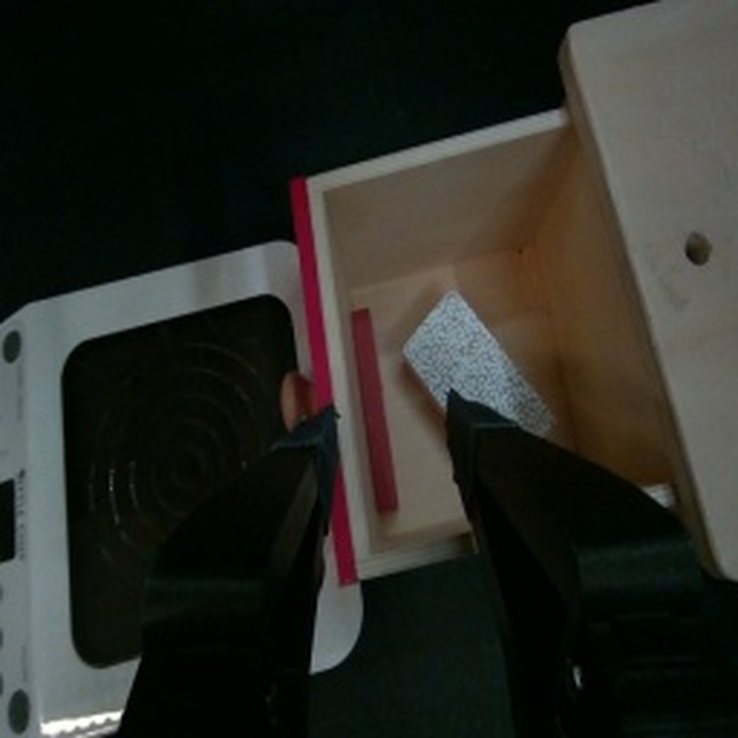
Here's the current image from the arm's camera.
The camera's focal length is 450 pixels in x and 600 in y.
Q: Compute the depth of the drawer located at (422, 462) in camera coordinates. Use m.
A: 0.232 m.
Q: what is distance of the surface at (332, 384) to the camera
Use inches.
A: 6.4 in.
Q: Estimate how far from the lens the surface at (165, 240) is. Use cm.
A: 25.3 cm.
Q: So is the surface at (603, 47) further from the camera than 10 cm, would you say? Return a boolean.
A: True
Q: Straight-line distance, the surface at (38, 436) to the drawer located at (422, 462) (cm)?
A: 18.9 cm.
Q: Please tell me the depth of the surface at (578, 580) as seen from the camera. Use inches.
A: 2.8 in.
